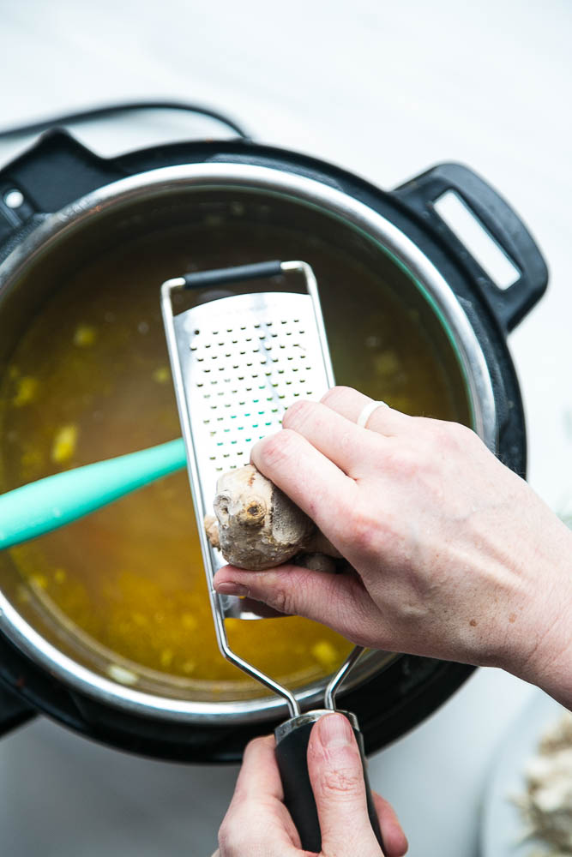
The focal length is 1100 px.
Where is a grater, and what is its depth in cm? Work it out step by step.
Location: (221, 436)
Edges: (230, 269), (307, 848)
Size in the image = √((307 - 230)² + (848 - 269)²) = 584 px
Physical size ≈ 25.9 cm
Depth = focal length · physical size / size in the image = 1100 · 25.9 / 584 = 48.8 cm
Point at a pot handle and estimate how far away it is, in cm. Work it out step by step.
Location: (493, 225)
Edges: (428, 170), (534, 302)
Size in the image = √((534 - 428)² + (302 - 170)²) = 169 px
Physical size ≈ 7.5 cm
Depth = focal length · physical size / size in the image = 1100 · 7.5 / 169 = 48.8 cm
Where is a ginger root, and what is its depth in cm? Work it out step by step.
Location: (262, 524)
Edges: (216, 497), (333, 566)
Size in the image = √((333 - 216)² + (566 - 497)²) = 136 px
Physical size ≈ 5.0 cm
Depth = focal length · physical size / size in the image = 1100 · 5.0 / 136 = 40.4 cm
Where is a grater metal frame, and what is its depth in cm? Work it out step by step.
Location: (192, 462)
Edges: (219, 270), (292, 716)
Size in the image = √((292 - 219)² + (716 - 270)²) = 452 px
Physical size ≈ 19.9 cm
Depth = focal length · physical size / size in the image = 1100 · 19.9 / 452 = 48.4 cm
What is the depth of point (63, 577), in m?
0.58
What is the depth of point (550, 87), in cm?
59.5
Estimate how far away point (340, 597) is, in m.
0.42
